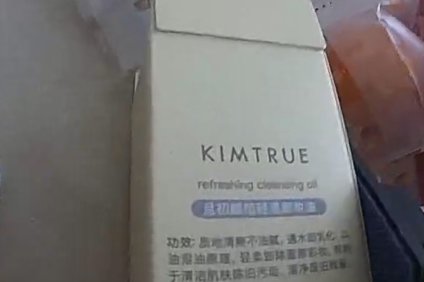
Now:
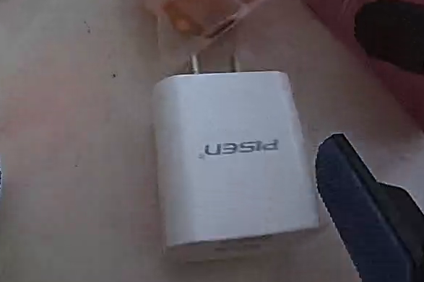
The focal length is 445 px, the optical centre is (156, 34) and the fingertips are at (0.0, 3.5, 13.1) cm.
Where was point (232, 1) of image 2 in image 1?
[423, 138]
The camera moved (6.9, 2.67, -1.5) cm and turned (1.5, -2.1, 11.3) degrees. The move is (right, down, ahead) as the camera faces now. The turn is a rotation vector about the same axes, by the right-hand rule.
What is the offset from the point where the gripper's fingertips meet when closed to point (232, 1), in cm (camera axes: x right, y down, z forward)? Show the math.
In image 1: (423, 138)
Lens distortion: too large to triangulate
Depth ≈ 12.4 cm
Right of the camera = (x − centre x) × depth ÷ focal length = (232 − 156) × 12.4 ÷ 445 = 2.1 cm
Down from the camera = (y − centre y) × depth ÷ focal length = (1 − 34) × 12.4 ÷ 445 = -0.9 cm
Offset = (right, down, depth) − fingertips = (2.1, -0.9, 12.4) − (0.0, 3.5, 13.1) = (2.1, -4.4, -0.7) cm
If I closed now, would that point be between the fingertips? no
